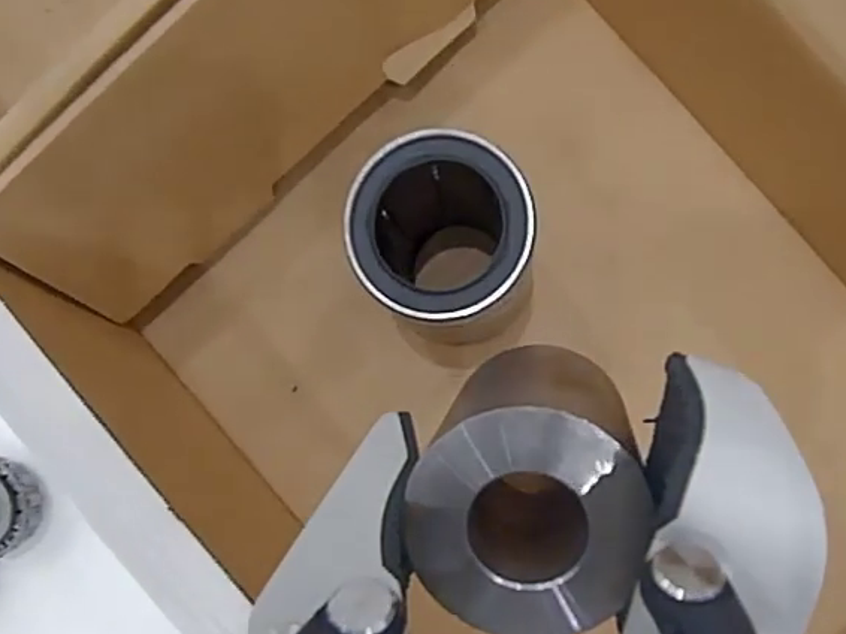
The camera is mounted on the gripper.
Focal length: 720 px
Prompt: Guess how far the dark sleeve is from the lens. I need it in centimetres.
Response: 22.8 centimeters

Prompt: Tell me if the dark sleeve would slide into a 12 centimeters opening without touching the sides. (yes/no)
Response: Yes

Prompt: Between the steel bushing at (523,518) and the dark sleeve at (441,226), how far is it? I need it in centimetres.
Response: 13.9 centimeters

